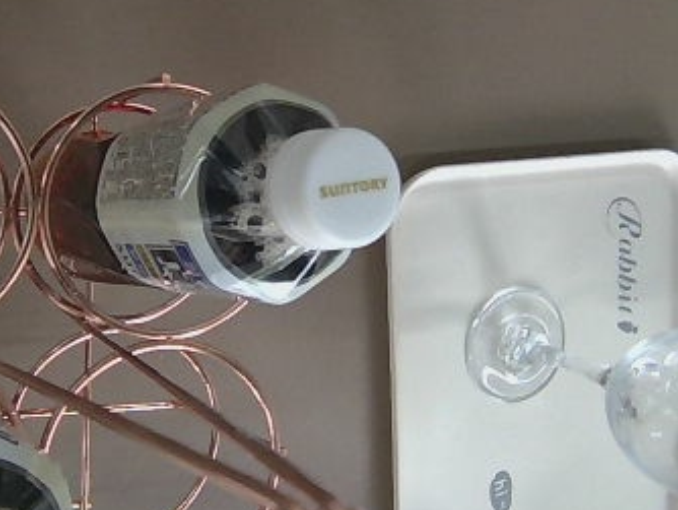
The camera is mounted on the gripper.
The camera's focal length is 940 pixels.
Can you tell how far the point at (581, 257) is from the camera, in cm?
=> It's 59.5 cm away.
